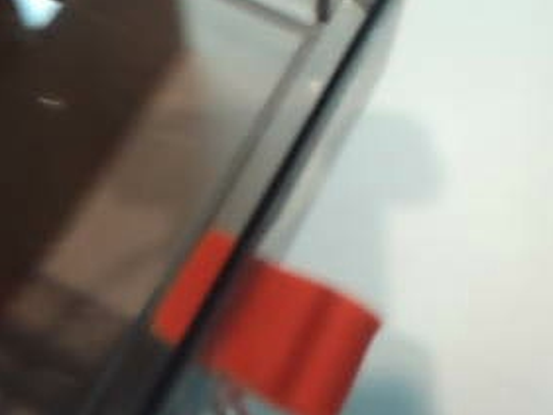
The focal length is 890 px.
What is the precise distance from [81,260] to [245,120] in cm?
5.9

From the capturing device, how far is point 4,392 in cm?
23.4

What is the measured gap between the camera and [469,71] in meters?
0.260

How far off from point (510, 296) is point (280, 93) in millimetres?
85

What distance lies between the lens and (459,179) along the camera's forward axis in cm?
24.8

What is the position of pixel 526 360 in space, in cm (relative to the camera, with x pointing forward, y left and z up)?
(23.0, -6.3, -3.8)

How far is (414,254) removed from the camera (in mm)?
241

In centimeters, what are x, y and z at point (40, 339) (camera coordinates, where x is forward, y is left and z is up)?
(23.7, 6.1, -3.4)

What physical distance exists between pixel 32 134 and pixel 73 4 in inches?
1.69

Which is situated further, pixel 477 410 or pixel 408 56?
pixel 408 56

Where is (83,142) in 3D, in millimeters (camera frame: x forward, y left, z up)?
(253, 54, 18)

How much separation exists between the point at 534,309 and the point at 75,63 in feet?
0.477

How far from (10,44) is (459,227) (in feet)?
0.459

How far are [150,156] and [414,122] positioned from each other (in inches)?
2.98

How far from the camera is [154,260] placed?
0.794 ft

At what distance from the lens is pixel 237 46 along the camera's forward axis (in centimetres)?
26.3

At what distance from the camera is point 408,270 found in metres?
0.239

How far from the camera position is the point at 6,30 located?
263 mm

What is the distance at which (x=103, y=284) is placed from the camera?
0.241 metres
